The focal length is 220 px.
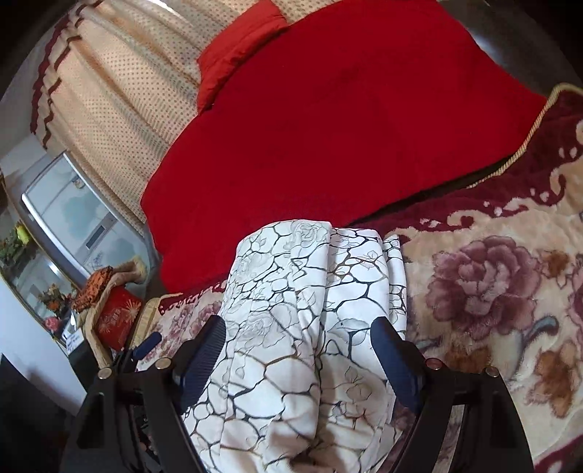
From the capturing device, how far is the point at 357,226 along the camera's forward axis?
1.338ft

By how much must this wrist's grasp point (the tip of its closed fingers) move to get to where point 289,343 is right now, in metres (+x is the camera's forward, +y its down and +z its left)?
(0.055, 0.040, 0.006)

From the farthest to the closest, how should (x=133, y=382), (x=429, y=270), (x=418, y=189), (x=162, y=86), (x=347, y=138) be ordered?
(x=162, y=86) > (x=347, y=138) > (x=418, y=189) > (x=429, y=270) > (x=133, y=382)

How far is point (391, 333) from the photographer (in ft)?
0.301

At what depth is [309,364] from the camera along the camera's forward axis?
16.6cm

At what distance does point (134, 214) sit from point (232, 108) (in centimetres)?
121.0

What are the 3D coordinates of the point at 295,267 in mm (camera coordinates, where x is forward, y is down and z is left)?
(256, 14, -1)

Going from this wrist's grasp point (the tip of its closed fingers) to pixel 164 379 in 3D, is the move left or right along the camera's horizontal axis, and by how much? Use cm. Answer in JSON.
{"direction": "left", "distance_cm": 4.9}

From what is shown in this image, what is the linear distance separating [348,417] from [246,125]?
63.5 cm

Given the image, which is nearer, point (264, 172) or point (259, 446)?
point (259, 446)

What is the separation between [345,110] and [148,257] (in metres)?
1.378

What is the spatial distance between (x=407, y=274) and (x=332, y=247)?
0.105 meters

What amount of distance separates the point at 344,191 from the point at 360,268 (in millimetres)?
228

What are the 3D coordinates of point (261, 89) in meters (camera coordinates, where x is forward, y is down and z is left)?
(0.455, -0.429, 0.086)

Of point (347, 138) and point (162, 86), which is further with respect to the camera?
point (162, 86)

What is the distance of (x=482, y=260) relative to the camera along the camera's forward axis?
0.193 meters

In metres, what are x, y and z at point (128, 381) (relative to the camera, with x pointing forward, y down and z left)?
(0.060, 0.050, 0.066)

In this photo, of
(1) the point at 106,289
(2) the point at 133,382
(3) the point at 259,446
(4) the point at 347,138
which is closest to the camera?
(2) the point at 133,382

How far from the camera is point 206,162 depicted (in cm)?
63.4

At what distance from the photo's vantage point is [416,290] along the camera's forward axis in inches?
9.15

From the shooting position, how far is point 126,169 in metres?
1.001

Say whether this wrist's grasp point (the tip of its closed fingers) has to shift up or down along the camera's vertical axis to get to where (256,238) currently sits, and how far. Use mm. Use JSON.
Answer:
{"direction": "up", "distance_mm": 62}

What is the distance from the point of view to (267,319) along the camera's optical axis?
219 mm

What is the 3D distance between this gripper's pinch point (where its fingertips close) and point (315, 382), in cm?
6.9

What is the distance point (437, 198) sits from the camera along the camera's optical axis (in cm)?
31.3

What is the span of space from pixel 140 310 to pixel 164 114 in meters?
0.985

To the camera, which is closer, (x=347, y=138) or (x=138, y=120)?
(x=347, y=138)
